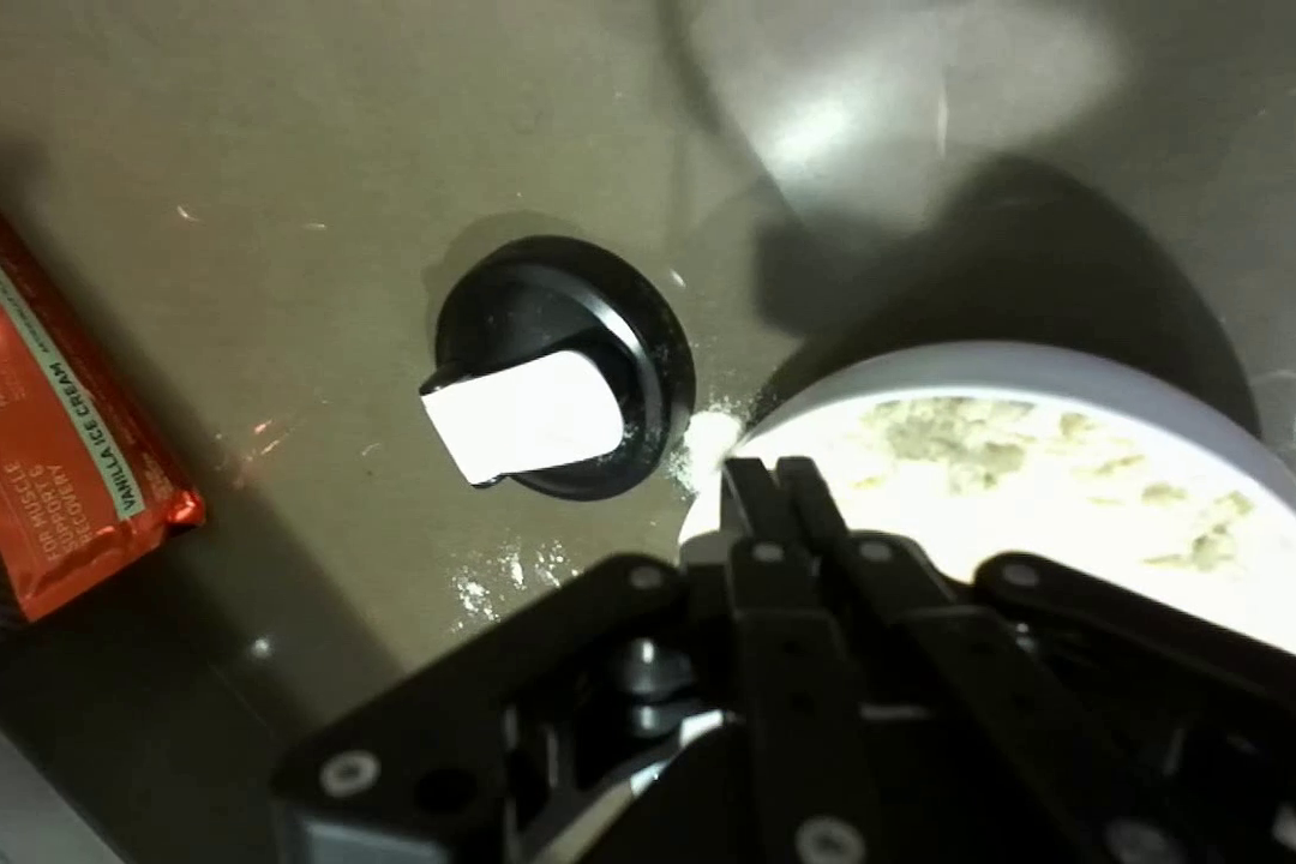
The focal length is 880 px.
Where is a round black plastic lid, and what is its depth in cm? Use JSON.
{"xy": [561, 339], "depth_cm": 27.7}
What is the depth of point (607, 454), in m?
0.295
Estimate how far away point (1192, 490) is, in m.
0.177
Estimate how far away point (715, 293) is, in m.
0.278
